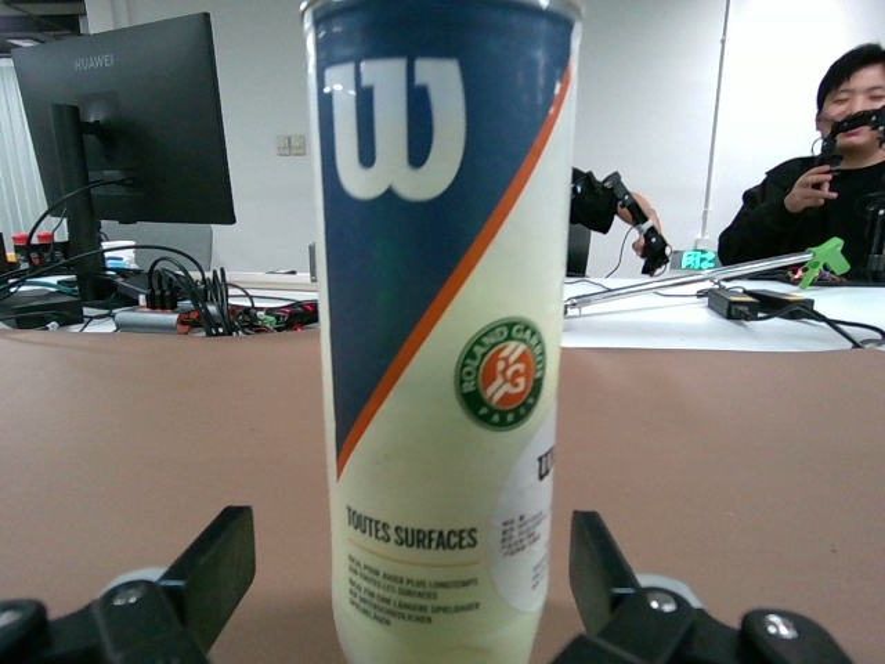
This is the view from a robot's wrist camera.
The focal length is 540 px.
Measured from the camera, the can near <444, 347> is 5.1 inches away.
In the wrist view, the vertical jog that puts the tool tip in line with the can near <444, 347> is 2.5 inches up.
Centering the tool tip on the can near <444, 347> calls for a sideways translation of 0.4 inches right.
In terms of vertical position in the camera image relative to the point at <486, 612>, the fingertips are further up.
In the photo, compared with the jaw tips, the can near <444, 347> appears higher.
